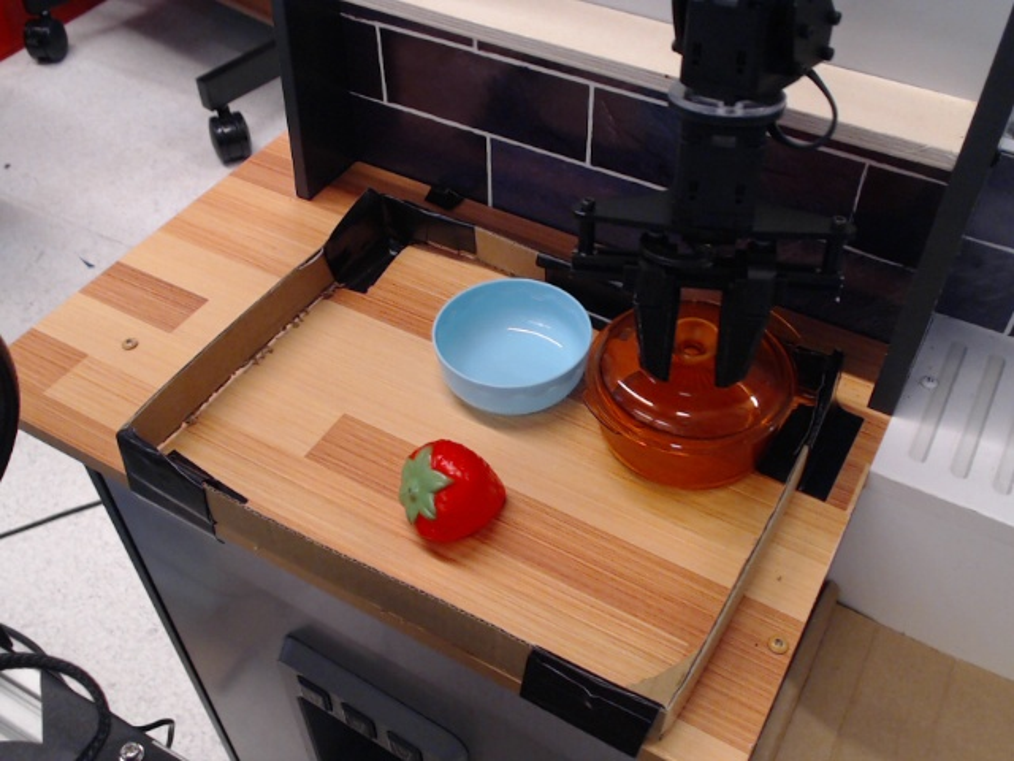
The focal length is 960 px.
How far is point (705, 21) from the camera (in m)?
0.315
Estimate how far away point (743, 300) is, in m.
0.357
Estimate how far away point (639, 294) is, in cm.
36.3
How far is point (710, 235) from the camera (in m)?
0.346
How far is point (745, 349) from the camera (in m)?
0.368
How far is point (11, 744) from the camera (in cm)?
26.4
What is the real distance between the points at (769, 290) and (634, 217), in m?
0.056
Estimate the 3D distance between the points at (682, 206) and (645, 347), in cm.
5.9
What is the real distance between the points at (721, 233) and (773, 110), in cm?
4.7
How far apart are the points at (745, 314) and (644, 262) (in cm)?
4.3
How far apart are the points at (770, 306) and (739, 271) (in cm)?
1.7
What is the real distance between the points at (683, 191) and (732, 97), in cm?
3.7
